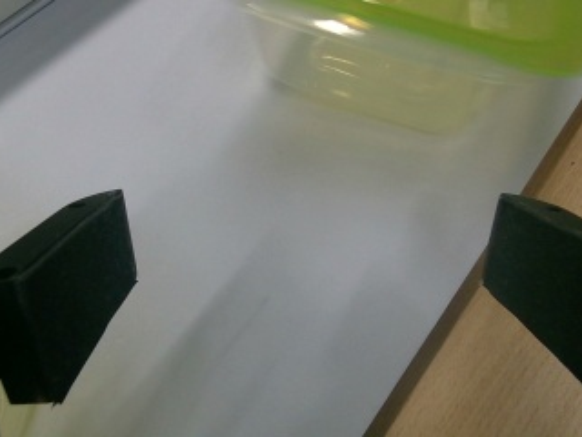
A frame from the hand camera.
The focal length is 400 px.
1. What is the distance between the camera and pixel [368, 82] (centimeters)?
16.7 centimeters.
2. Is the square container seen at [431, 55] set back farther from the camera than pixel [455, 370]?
Yes.
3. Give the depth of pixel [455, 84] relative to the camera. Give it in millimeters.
163 millimeters.
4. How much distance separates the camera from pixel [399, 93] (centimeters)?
16.3 centimeters.
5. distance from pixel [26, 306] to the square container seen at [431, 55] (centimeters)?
17.2 centimeters.
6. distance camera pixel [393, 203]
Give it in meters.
0.140 meters.
